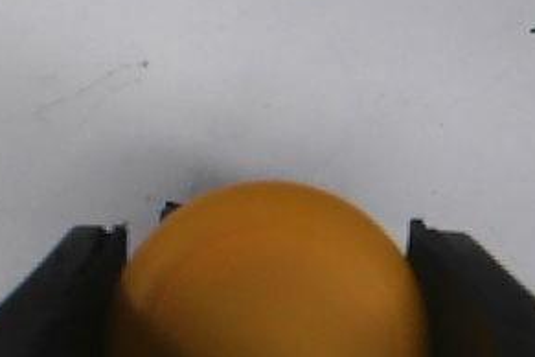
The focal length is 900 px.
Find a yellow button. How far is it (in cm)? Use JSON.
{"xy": [269, 348], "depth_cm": 10.4}
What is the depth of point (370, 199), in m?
0.186
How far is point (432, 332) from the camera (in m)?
0.113
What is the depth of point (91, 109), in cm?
18.6
